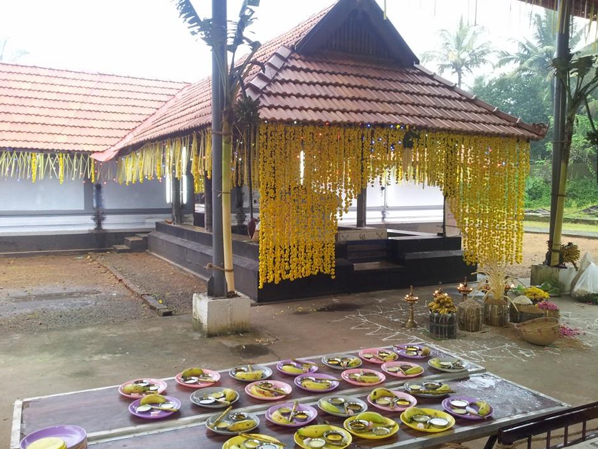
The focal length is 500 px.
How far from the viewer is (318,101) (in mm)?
8183

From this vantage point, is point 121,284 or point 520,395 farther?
point 121,284

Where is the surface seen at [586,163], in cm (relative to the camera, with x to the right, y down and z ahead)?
(1686, -356, 2961)

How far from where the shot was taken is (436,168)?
30.4 feet

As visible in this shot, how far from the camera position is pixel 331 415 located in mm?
2659

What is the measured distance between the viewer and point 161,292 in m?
9.38

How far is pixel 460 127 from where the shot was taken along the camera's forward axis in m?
8.99

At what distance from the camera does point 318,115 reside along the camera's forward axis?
7806mm

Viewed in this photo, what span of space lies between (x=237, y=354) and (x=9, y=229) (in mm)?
10969

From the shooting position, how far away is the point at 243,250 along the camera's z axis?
9148mm

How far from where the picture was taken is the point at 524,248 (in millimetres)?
16696

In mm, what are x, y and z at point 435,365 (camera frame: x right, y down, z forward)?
(897, 931, 3312)

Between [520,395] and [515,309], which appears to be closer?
[520,395]

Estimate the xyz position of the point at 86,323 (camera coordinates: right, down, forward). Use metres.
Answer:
(-3.10, 1.44, 7.29)

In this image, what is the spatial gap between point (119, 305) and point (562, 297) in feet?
25.7

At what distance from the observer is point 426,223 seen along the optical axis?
17025 millimetres

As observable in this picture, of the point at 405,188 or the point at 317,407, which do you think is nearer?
the point at 317,407

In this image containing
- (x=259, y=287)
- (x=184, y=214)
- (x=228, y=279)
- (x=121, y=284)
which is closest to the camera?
(x=228, y=279)

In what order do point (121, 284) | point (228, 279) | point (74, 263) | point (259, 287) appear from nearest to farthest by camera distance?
1. point (228, 279)
2. point (259, 287)
3. point (121, 284)
4. point (74, 263)

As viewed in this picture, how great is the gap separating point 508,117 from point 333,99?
12.8 ft

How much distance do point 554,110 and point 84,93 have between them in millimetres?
13733

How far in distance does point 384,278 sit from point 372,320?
2226mm

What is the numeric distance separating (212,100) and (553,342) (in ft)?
17.8
